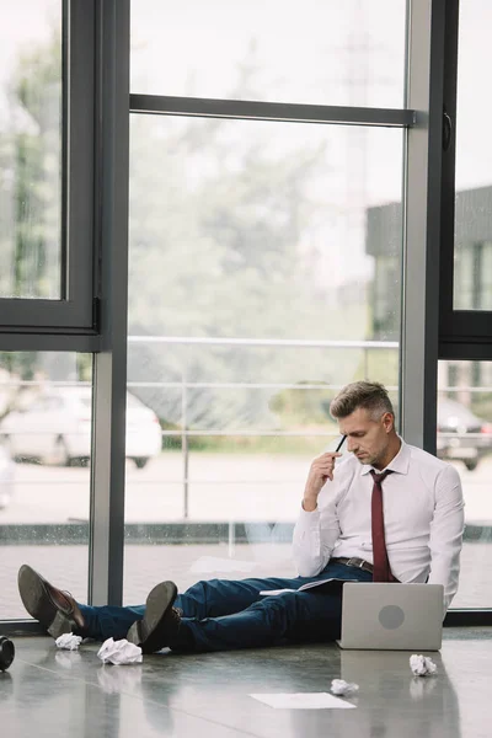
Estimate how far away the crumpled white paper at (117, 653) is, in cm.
553.3
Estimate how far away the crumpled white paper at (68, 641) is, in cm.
589.6
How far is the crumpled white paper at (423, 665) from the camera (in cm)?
543.9
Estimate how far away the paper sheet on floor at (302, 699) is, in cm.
491.5
